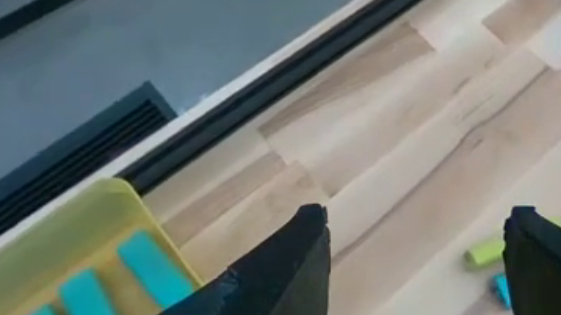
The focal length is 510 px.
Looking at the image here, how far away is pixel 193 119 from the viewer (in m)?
0.427

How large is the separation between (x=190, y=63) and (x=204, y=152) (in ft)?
3.574

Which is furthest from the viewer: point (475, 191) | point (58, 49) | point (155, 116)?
point (58, 49)

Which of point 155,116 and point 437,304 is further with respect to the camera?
point 155,116

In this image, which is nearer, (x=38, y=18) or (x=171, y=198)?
(x=171, y=198)

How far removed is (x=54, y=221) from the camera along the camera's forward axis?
0.365 metres

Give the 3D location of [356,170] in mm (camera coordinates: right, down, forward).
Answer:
(63, 10, 413)

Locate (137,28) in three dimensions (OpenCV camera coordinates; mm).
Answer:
(-404, -373, 1547)

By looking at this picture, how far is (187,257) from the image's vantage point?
40.5cm

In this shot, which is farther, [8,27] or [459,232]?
[8,27]

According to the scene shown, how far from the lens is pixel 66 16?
1.596 m

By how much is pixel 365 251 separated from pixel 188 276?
0.425 feet

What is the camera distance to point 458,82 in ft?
1.413

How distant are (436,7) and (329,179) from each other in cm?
20.1

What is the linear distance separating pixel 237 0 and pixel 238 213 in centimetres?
124.4

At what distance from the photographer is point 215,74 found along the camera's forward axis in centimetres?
145.0

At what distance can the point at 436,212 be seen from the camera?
39.0 cm

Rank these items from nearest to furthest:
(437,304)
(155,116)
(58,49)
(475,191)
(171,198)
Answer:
(437,304) → (475,191) → (171,198) → (155,116) → (58,49)

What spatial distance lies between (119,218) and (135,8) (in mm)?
1301

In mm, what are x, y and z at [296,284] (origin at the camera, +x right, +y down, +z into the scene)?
(3, 19, 75)

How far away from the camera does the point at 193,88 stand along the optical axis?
4.734 feet

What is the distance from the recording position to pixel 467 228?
38.2cm

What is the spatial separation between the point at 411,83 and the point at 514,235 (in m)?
0.362
